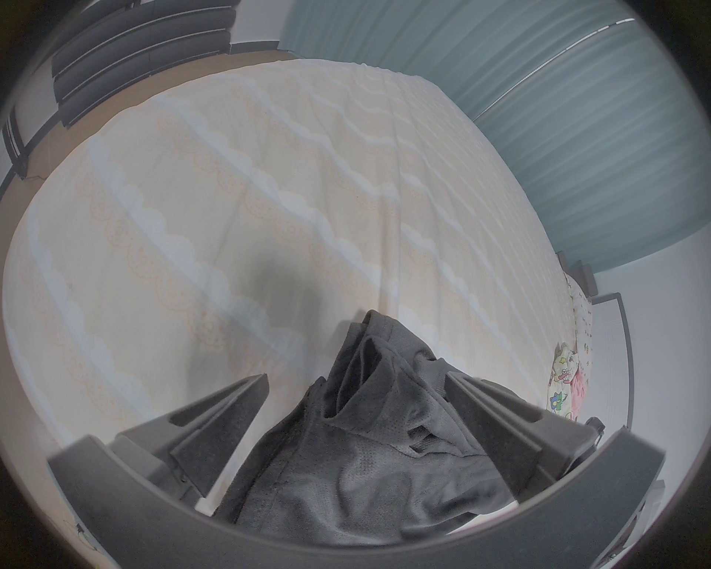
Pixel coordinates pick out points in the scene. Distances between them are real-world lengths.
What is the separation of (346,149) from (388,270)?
132mm

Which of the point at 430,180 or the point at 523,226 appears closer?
the point at 430,180

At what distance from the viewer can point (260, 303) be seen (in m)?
0.103

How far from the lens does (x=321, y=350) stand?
112 mm

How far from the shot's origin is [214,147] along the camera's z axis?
107mm

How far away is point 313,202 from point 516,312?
1.153ft

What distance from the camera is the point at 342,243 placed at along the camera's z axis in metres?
0.140

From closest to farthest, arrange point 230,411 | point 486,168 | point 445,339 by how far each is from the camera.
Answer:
1. point 230,411
2. point 445,339
3. point 486,168

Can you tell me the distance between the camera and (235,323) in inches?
3.69

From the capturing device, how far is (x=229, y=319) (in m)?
0.093

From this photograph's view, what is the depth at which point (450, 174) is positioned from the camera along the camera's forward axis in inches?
10.86

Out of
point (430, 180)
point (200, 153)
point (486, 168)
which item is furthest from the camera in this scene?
point (486, 168)

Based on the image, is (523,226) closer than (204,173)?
No

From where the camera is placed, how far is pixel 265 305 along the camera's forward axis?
0.342ft

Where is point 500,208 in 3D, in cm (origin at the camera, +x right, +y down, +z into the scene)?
(34.4, -18.0, 36.9)

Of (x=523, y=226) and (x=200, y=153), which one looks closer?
(x=200, y=153)

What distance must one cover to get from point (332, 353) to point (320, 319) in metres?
0.023

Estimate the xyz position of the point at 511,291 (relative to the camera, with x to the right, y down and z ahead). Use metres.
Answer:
(0.267, 0.011, 0.272)

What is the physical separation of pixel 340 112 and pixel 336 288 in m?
0.218

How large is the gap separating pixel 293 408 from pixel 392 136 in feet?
1.016

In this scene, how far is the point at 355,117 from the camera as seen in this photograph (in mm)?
196

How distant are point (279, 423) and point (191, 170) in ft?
0.564

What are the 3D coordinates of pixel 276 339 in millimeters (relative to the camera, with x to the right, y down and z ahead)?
(-44, 30, 102)
